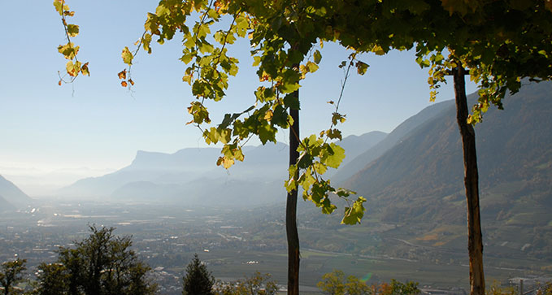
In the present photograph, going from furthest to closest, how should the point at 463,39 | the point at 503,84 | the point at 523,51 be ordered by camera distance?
the point at 503,84
the point at 523,51
the point at 463,39

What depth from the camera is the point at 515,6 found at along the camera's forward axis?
182cm

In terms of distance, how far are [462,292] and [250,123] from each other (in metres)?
74.7

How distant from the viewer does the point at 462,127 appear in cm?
479

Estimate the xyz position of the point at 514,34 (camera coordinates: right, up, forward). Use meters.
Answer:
(1.24, 0.59, 2.15)

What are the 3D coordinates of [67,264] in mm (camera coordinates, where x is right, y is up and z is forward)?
(-10293, -5783, 17789)

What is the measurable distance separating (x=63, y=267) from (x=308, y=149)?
20366mm

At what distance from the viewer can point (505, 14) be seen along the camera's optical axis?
82.1 inches

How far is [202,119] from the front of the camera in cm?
209

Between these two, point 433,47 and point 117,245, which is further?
point 117,245

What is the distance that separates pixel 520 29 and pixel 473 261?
327 cm

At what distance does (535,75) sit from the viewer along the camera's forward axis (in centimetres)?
394

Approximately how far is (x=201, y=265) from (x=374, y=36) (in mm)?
23835

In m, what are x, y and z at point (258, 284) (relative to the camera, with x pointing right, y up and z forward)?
(-1.23, -8.94, 24.56)

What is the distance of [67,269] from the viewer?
17.9m

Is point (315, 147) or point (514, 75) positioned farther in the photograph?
point (514, 75)

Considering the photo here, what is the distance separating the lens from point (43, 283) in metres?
17.9

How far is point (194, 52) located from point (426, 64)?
6.90 feet

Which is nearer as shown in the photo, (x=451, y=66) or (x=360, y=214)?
(x=360, y=214)

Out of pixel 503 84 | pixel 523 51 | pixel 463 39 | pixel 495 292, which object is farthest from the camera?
pixel 495 292

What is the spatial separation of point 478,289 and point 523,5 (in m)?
3.73

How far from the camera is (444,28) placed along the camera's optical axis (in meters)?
2.10

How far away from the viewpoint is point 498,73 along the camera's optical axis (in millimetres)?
4117
